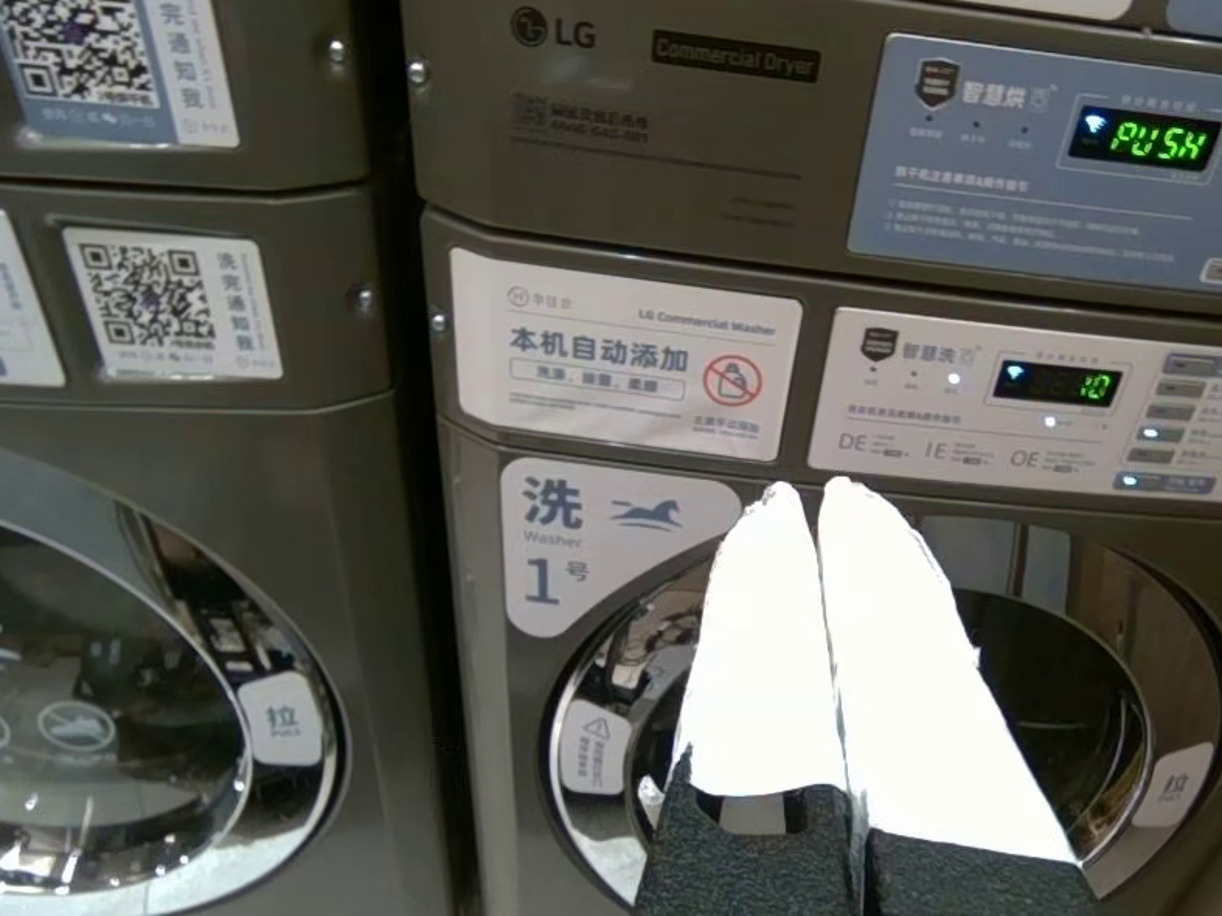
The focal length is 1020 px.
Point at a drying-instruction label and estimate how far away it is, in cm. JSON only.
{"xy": [612, 359], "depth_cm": 56.3}
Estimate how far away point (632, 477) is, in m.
0.614
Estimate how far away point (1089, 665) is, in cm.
73.8
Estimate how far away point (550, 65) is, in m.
0.466
